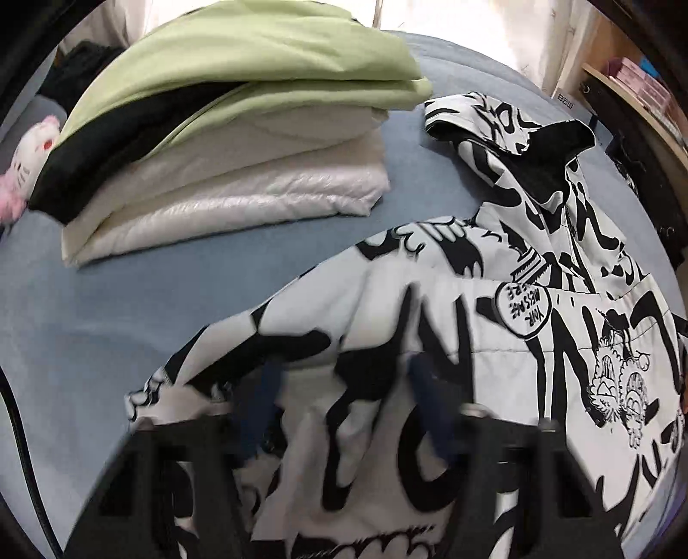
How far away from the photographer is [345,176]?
0.148 metres

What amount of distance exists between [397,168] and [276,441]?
0.193m

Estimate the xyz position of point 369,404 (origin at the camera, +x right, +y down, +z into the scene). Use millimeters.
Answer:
(10, 42, 93)

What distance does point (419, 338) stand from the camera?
10.2cm

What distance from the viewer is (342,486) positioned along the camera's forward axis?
3.35 inches

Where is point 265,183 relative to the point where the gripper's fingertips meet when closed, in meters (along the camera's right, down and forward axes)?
(-0.043, -0.095, 0.003)

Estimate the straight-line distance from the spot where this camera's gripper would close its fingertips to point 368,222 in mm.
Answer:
83

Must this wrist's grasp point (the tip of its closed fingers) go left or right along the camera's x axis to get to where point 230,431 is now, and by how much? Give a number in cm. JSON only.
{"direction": "left", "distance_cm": 3.0}

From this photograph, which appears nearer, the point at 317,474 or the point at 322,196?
the point at 317,474

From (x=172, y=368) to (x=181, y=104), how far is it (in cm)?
11.9

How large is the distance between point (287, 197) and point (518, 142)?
261mm

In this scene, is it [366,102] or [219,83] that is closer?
[219,83]

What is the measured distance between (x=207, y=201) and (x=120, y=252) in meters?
0.081

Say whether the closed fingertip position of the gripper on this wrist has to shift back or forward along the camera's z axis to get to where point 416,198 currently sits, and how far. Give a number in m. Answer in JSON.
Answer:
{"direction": "forward", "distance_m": 0.038}

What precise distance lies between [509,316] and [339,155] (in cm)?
13.3

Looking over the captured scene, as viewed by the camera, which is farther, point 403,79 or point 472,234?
point 472,234

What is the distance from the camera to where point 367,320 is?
4.02 inches

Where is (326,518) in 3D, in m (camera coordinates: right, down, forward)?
(-0.007, 0.092, 0.080)

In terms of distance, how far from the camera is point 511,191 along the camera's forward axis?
6.18 inches

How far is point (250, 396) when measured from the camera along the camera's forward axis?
0.071 m

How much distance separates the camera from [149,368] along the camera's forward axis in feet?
0.363

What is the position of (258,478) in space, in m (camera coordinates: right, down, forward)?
(-0.034, 0.074, 0.083)

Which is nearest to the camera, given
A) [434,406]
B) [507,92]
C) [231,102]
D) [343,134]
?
[434,406]

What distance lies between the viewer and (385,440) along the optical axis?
87mm

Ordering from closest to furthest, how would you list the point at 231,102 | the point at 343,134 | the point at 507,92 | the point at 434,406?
the point at 434,406
the point at 231,102
the point at 343,134
the point at 507,92

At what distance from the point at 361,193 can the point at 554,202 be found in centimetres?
16.8

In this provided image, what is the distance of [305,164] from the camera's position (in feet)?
0.461
